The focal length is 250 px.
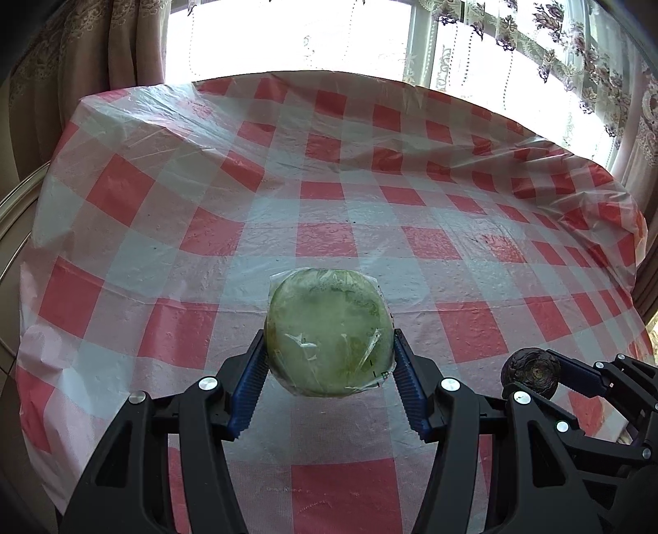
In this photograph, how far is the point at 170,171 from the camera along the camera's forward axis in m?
0.21

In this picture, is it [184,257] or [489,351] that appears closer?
[489,351]

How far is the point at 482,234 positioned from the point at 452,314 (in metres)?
0.16

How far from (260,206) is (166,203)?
110mm

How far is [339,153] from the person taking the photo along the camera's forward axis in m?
0.38

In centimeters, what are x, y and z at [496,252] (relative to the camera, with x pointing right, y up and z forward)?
(19.9, 2.6, 25.9)

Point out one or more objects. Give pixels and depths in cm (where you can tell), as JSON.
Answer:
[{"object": "brown curtain", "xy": [103, 44]}, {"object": "red-and-white checked plastic cloth", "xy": [320, 197], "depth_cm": 30.8}]

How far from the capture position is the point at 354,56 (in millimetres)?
418

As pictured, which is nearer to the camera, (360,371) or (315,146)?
(360,371)

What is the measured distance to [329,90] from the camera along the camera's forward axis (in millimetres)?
380

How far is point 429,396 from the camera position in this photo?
0.07m

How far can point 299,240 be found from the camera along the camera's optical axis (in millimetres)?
241

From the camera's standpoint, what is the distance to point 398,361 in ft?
0.33

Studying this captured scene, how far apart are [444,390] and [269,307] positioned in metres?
0.08

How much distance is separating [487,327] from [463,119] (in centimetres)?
47.9

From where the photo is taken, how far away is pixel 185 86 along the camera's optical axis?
30.2cm

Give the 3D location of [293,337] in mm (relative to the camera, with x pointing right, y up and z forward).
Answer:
(-14, -25, 95)

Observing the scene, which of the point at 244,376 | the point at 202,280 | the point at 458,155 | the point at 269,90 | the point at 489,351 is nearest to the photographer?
the point at 244,376
